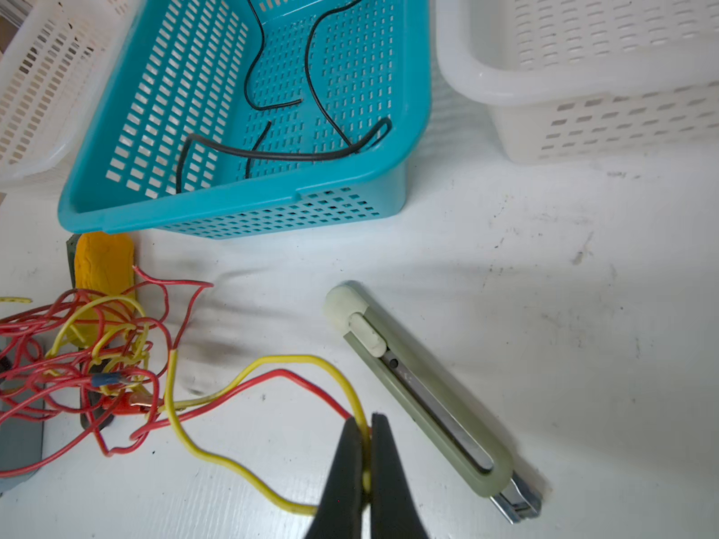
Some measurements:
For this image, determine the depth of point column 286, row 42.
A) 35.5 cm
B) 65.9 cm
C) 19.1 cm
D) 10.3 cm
A
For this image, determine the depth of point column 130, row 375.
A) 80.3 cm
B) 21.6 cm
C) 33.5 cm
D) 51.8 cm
B
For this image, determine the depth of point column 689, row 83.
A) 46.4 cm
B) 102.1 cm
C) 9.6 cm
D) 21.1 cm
C
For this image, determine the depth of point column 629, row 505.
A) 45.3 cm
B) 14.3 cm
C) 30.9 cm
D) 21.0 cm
B
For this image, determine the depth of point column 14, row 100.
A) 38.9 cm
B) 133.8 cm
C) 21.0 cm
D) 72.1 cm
A
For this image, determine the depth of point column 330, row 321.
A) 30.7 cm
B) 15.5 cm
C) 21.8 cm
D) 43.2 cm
C
